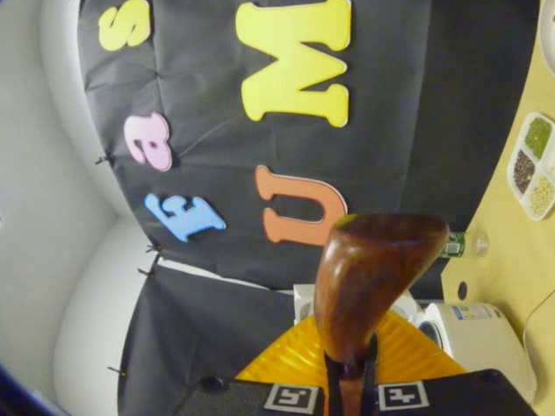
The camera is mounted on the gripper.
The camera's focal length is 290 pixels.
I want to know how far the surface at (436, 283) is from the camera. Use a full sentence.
Along the camera's viewing axis, the surface at (436, 283) is 87.8 centimeters out.
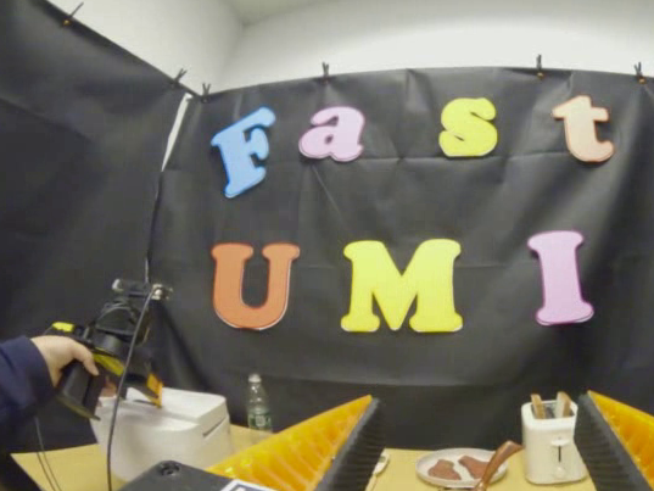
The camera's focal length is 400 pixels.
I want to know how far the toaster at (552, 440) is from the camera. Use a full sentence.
Along the camera's viewing axis, the toaster at (552, 440) is 56.0 centimeters out.
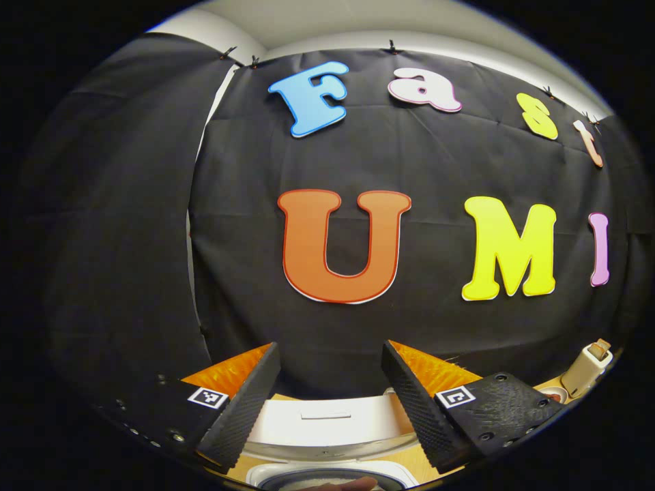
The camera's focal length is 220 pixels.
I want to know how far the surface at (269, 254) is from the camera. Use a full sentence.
Along the camera's viewing axis, the surface at (269, 254) is 55.5 centimeters out.
